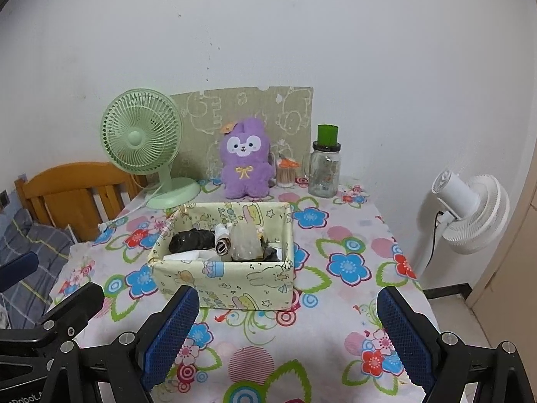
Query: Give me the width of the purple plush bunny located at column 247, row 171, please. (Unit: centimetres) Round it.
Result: 13
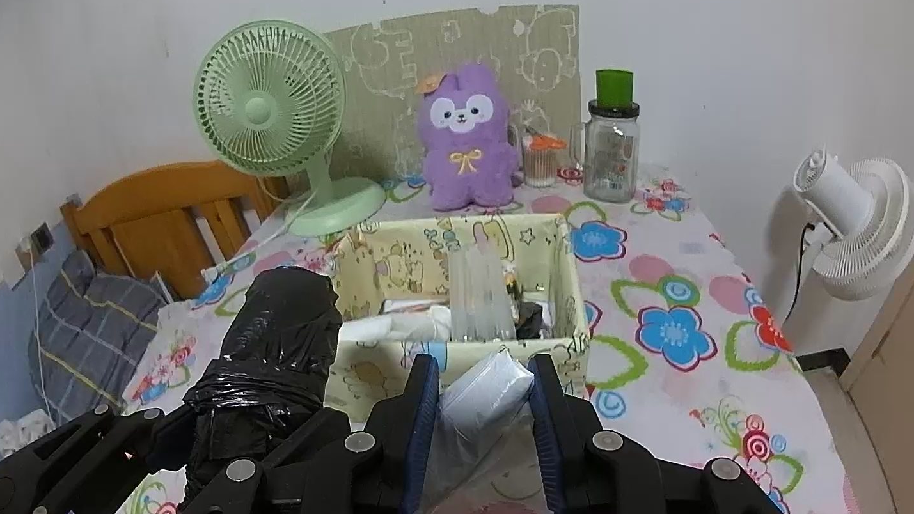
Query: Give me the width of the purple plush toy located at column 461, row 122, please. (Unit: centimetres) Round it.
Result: 12
